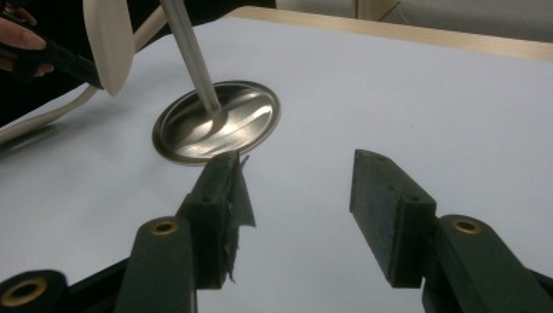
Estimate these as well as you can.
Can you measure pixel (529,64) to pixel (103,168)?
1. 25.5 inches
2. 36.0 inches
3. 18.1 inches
3.
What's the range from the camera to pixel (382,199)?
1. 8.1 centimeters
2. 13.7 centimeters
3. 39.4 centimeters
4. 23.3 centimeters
1.
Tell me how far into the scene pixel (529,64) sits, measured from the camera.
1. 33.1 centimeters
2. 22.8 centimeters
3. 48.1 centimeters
1.
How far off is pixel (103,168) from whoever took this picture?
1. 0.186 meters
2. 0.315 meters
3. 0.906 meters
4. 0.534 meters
2.
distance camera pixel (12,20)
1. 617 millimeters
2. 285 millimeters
2.
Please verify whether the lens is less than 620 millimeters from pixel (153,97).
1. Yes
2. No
1.
